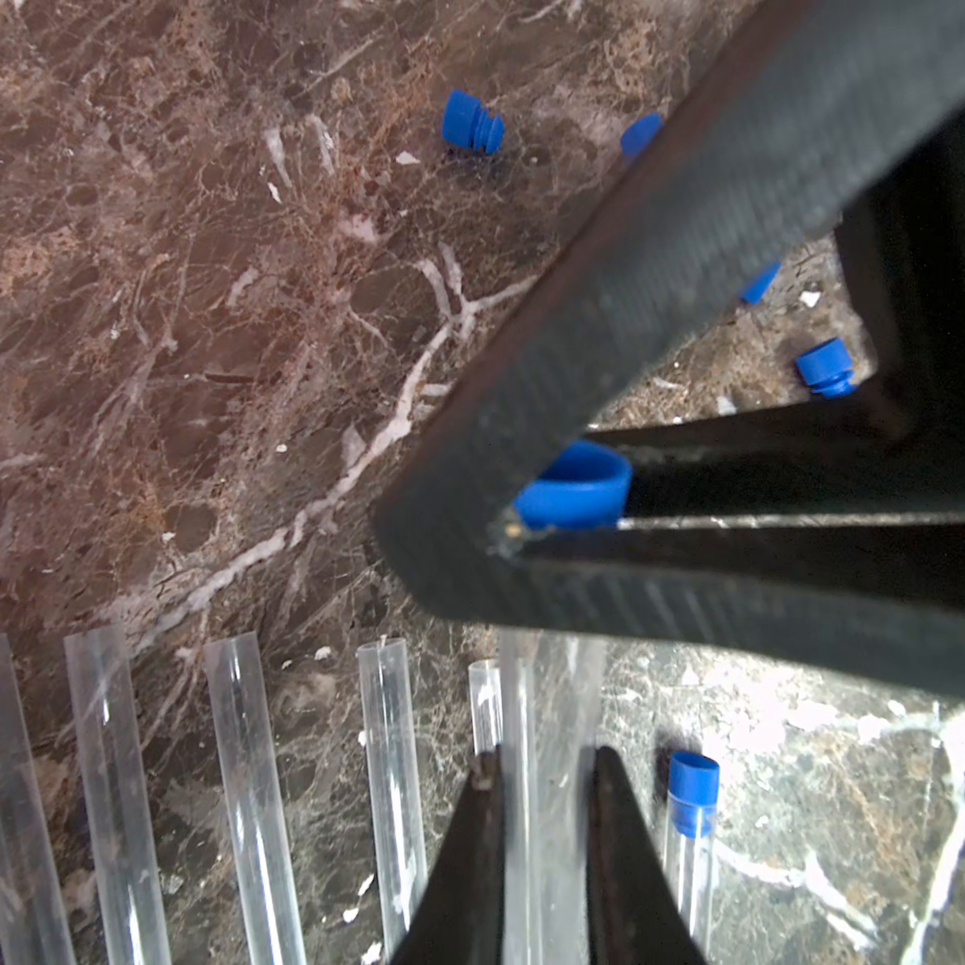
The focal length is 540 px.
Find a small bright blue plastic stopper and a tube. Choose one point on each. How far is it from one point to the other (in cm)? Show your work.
Small bright blue plastic stopper: at (694, 772), depth ≈ 16.9 cm
Tube: at (93, 651), depth ≈ 17.6 cm
Gap in the image plane ≈ 19.6 cm
Depth gap = 17.6 − 16.9 = 0.7 cm
Total distance = √(gap in the image plane² + depth gap²) = √(19.6² + 0.7²) = 19.6 cm
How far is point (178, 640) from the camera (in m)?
0.177
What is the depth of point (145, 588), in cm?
17.8
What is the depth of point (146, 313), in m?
0.187
